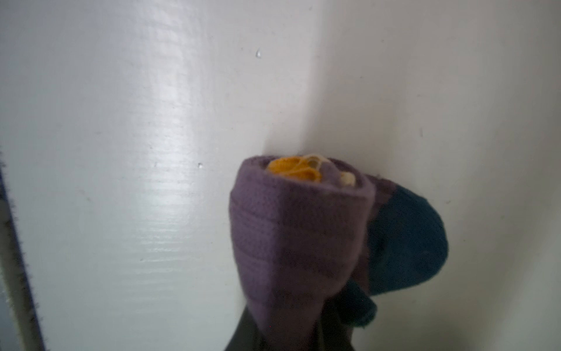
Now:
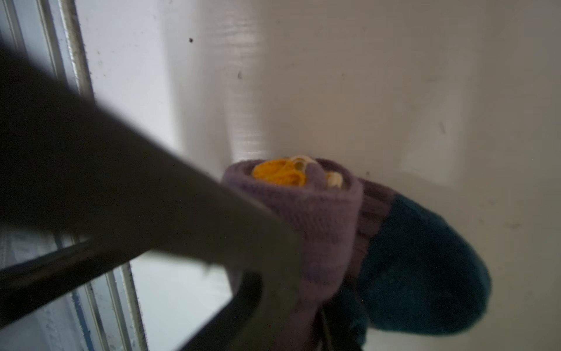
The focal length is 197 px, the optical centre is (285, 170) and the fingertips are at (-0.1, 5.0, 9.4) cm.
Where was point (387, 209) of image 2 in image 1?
[387, 198]
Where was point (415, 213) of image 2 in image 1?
[410, 199]
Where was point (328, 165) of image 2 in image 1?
[341, 165]
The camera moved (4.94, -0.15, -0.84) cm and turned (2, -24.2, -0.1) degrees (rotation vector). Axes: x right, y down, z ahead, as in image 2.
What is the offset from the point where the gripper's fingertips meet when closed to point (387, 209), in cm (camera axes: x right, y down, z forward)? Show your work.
In image 1: (387, 198)
Lens distortion: small
With the camera's turn undone = (387, 198) rotated by (-2, 24.2, 0.1) degrees = (535, 219)
Disparity in x = 535 - 387 = 148 px
Pixels from centre = 535 - 285 = 250 px
Depth = (focal length · move right - pixels from centre · move ahead) / disparity = (197 · 4.94 - 250 · (-0.84)) / 148 = (973.18 - (-210)) / 148 = 1183.18 / 148 = 8.0 cm
Right of the camera = (x - centre x) · depth / focal length = (387 - 285) · 8.0 / 197 = 4.1 cm
Down from the camera = (y - centre y) · depth / focal length = (209 - 170) · 8.0 / 197 = 1.6 cm
Offset = (right, down, depth) - fingertips = (4.1, 1.6, 8.0) - (-0.1, 5.0, 9.4) = (4.2, -3.4, -1.4) cm
Between the fingers? no
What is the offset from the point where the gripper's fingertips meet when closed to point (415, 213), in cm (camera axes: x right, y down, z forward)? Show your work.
In image 1: (410, 199)
Lens distortion: small
With the camera's turn undone = (410, 199) rotated by (-2, 24.2, 0.1) degrees = (586, 224)
Disparity in x = 586 - 415 = 171 px
Pixels from centre = 586 - 285 = 301 px
Depth = (focal length · move right - pixels from centre · move ahead) / disparity = (197 · 4.94 - 301 · (-0.84)) / 171 = (973.18 - (-252.84)) / 171 = 1226.02 / 171 = 7.2 cm
Right of the camera = (x - centre x) · depth / focal length = (415 - 285) · 7.2 / 197 = 4.8 cm
Down from the camera = (y - centre y) · depth / focal length = (213 - 170) · 7.2 / 197 = 1.6 cm
Offset = (right, down, depth) - fingertips = (4.8, 1.6, 7.2) - (-0.1, 5.0, 9.4) = (4.9, -3.4, -2.2) cm
Between the fingers? no
